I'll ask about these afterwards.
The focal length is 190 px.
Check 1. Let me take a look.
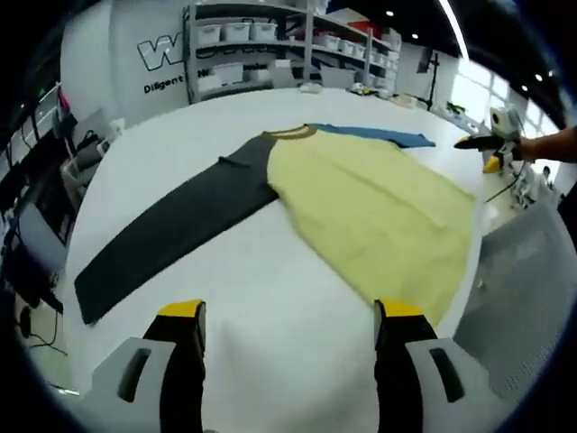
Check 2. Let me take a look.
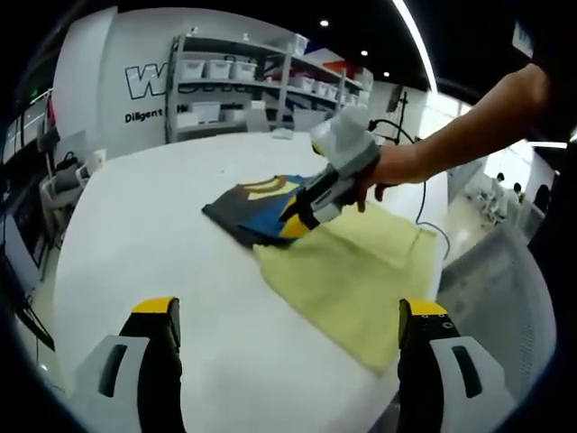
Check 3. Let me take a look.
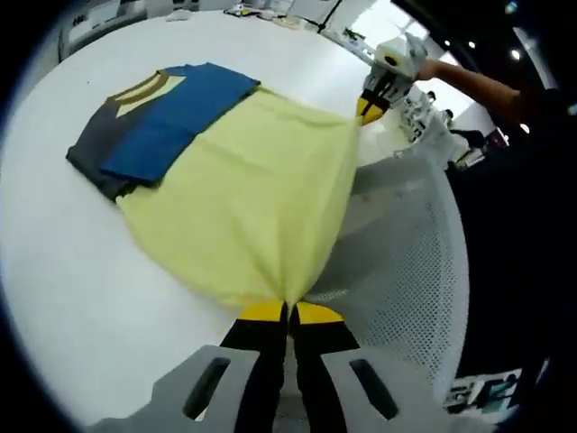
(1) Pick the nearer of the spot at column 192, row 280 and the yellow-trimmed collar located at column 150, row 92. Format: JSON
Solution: {"answer": "spot at column 192, row 280"}
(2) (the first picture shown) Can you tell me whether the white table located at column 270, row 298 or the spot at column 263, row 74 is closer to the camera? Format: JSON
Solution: {"answer": "white table located at column 270, row 298"}
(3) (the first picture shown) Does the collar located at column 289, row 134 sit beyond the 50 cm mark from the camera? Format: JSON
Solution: {"answer": false}
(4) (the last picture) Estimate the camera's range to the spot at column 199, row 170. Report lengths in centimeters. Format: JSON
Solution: {"answer_cm": 20.2}
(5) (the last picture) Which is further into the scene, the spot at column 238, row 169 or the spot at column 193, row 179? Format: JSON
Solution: {"answer": "spot at column 238, row 169"}
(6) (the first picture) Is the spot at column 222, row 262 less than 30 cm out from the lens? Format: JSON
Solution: {"answer": true}
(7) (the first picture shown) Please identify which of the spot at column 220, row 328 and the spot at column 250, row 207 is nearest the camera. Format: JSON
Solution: {"answer": "spot at column 220, row 328"}
